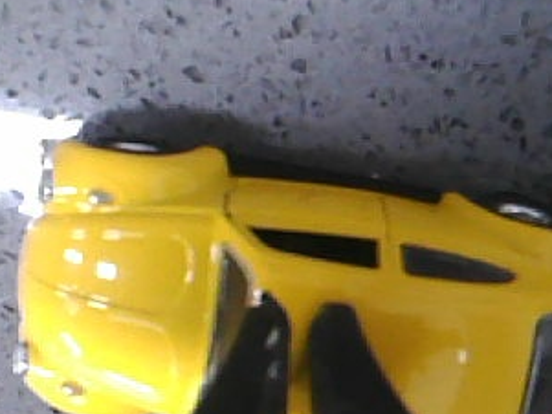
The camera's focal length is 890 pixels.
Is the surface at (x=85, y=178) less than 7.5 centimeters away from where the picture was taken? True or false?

False

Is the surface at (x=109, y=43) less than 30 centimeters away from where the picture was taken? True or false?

True

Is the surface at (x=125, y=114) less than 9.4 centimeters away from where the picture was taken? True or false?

False

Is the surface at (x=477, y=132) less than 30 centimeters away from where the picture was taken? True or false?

True

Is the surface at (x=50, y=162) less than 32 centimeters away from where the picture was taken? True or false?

True

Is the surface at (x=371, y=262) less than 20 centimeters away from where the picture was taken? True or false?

True

